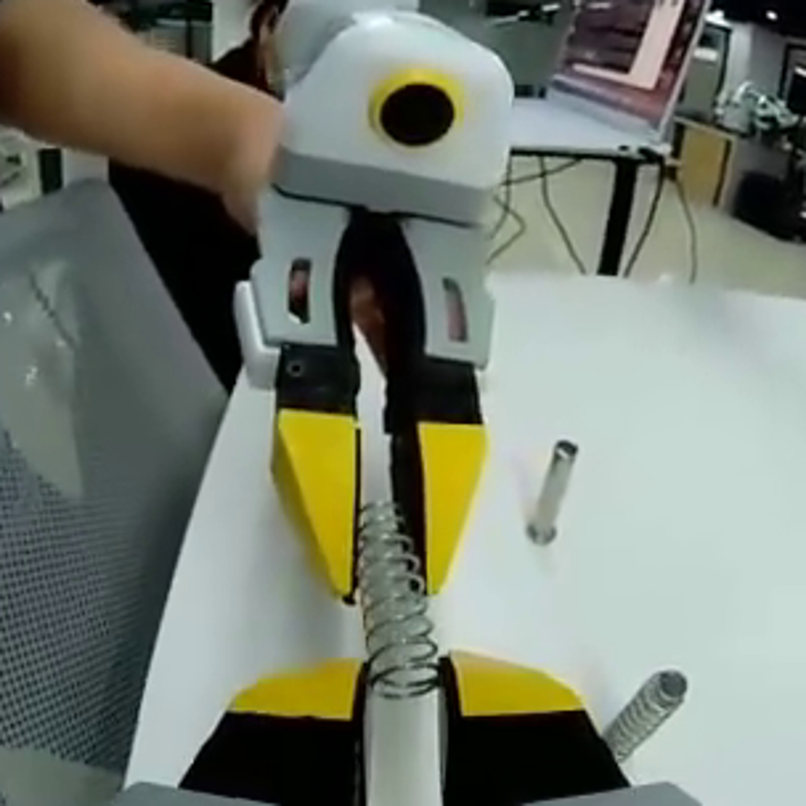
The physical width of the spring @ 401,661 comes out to 1.6 cm.
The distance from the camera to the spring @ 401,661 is 11.8 cm.
